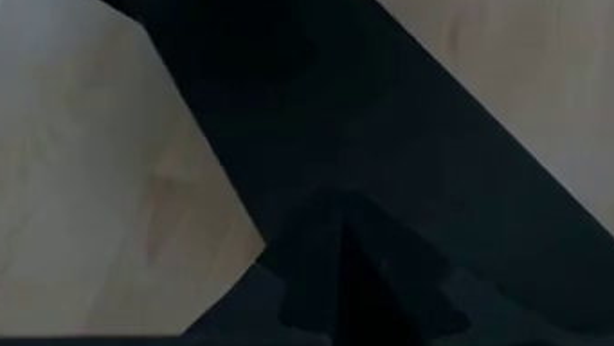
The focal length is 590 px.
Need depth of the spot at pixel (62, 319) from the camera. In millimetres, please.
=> The depth is 168 millimetres.
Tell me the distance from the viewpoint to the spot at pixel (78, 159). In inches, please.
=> 7.5 inches, roughly.
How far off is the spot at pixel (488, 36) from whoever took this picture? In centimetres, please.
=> 15.7 centimetres or so.
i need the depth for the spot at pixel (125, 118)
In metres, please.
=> Depth: 0.190 metres.
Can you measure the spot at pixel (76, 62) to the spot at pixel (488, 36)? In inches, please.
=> 5.7 inches
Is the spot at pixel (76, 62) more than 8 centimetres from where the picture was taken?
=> Yes.
